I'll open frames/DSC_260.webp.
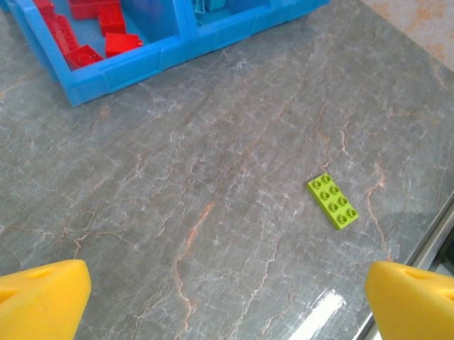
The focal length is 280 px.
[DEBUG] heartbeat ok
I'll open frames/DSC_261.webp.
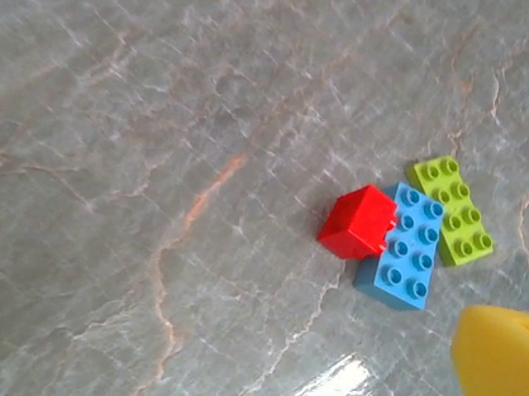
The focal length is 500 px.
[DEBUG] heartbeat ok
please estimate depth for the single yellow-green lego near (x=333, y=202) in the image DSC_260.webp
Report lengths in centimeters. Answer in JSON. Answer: {"result_cm": 32.5}
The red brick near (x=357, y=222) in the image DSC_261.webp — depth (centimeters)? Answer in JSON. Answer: {"result_cm": 25.3}
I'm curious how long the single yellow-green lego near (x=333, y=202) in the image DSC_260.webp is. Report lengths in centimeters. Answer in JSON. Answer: {"result_cm": 6.4}
